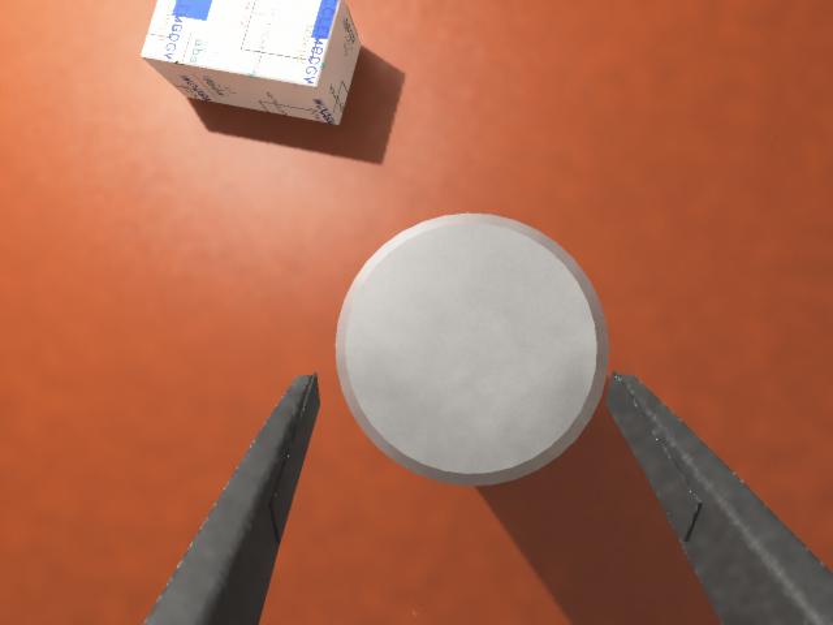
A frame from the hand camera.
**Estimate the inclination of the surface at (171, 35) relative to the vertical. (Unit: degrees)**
90

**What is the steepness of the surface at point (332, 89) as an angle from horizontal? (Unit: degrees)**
90

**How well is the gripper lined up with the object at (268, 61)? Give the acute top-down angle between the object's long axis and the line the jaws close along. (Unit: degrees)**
15

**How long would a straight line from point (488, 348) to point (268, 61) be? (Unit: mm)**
184

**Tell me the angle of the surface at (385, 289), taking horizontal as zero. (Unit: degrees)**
0

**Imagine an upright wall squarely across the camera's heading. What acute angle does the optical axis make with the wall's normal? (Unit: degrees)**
80

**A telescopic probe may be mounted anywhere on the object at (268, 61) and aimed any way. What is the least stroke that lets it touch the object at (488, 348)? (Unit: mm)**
103

